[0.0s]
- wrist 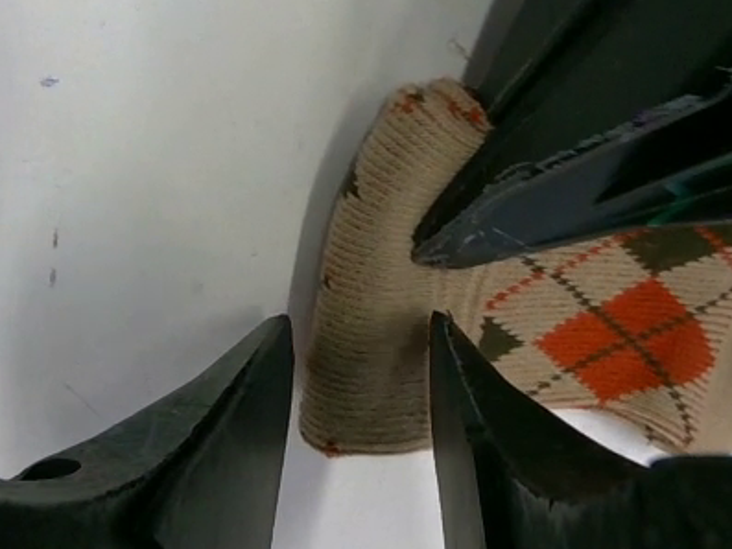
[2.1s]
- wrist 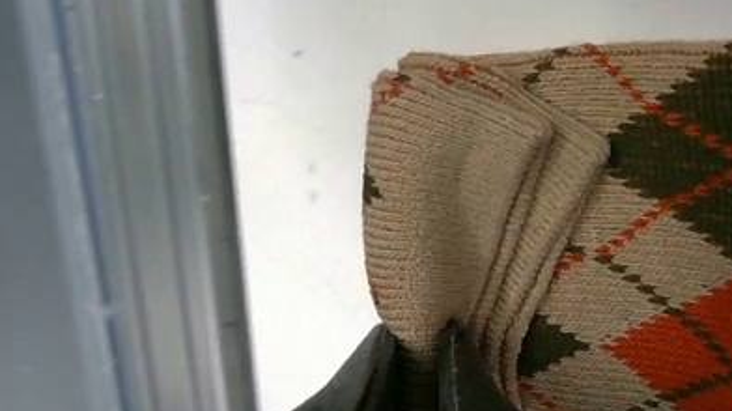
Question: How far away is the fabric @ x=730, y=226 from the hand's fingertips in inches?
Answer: 2.5

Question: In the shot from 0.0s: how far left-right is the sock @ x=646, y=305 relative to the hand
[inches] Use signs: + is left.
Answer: -2.9

